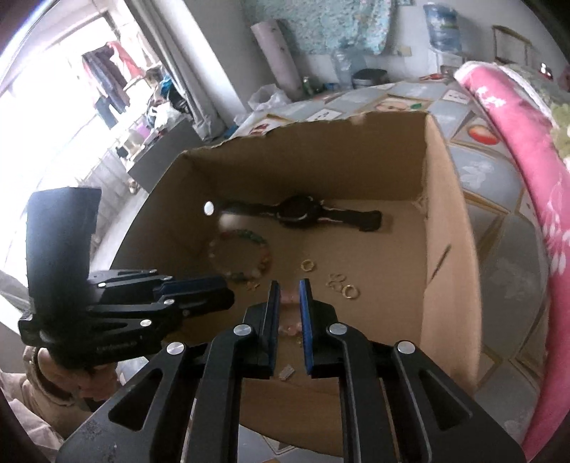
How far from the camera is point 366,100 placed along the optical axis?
0.39 m

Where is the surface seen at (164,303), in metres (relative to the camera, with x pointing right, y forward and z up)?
(-0.083, 0.120, -0.045)

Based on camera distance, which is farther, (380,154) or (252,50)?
(252,50)

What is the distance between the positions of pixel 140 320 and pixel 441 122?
450mm

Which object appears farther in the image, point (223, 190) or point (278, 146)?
point (223, 190)

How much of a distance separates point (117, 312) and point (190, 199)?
21.0 centimetres

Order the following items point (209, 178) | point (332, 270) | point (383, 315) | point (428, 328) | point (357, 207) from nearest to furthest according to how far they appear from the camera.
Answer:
1. point (428, 328)
2. point (383, 315)
3. point (332, 270)
4. point (357, 207)
5. point (209, 178)

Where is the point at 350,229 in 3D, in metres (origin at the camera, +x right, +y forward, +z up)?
(0.064, 0.232, 0.005)

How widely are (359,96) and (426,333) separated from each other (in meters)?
0.48

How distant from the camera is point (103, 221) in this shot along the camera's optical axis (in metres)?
1.71

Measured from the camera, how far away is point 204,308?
0.14m

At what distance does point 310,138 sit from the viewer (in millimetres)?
198

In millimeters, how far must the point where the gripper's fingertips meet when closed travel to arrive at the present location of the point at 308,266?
100

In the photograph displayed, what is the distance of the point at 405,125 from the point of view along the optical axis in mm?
152

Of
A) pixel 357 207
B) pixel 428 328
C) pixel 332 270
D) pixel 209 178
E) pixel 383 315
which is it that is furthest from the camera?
pixel 209 178

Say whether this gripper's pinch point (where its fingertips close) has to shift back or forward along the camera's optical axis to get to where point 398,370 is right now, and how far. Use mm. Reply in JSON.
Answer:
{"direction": "back", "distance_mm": 73}

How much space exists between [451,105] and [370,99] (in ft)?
0.59

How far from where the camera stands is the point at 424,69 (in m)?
1.12

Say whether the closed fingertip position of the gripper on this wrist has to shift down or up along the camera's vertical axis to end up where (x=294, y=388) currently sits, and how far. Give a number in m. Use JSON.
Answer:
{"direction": "down", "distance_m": 0.103}

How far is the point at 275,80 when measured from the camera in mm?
1635

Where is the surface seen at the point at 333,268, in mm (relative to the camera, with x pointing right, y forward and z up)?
(42, 216, -34)

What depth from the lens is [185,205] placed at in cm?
27.3

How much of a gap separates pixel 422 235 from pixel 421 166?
2.77 inches

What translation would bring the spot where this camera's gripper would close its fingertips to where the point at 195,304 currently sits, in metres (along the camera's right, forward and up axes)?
(-0.066, 0.005, -0.012)

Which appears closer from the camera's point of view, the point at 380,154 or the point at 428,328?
the point at 428,328

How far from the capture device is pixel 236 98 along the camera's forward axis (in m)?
1.42

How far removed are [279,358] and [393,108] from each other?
45.5 centimetres
